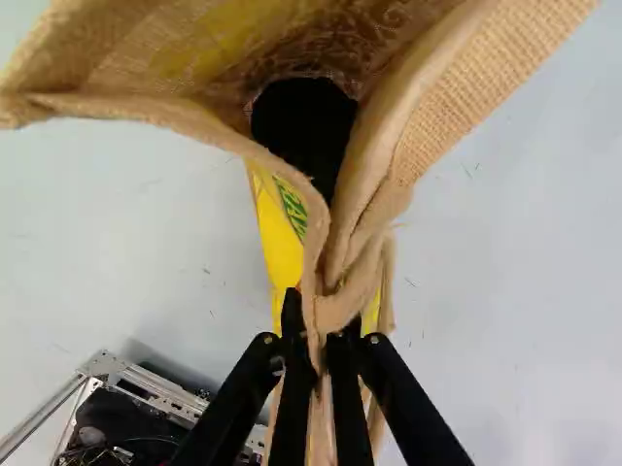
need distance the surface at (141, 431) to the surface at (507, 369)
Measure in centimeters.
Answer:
81.3 cm
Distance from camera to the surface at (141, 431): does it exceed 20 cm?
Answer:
yes
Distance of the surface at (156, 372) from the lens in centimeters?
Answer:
53.5 cm
